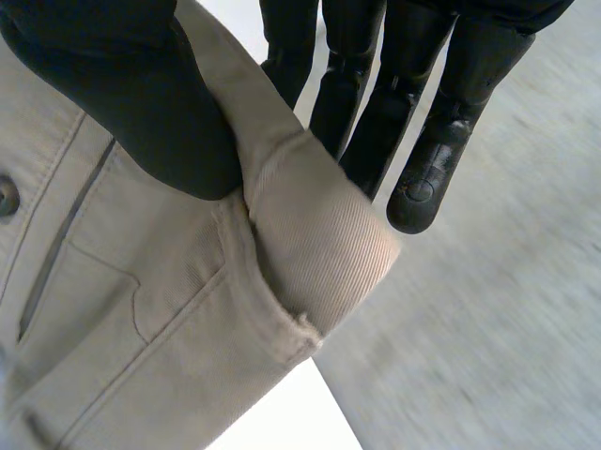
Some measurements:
Prompt: From the camera, how far is point (586,36)?
Options: 968 mm | 198 mm | 570 mm | 336 mm
Response: 570 mm

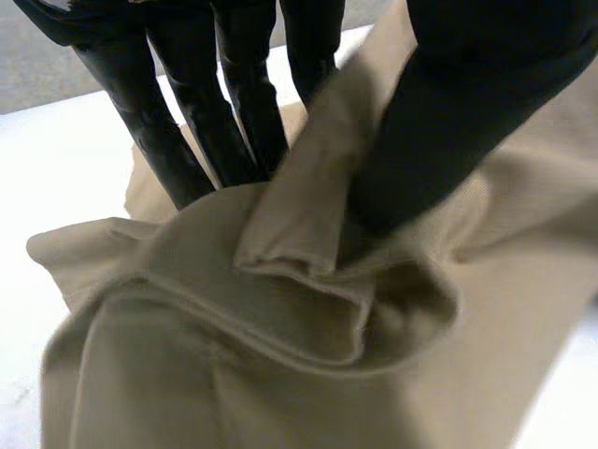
Prompt: From the camera, how far is point (48,74)?
Options: 311 mm | 1010 mm | 561 mm
Response: 561 mm

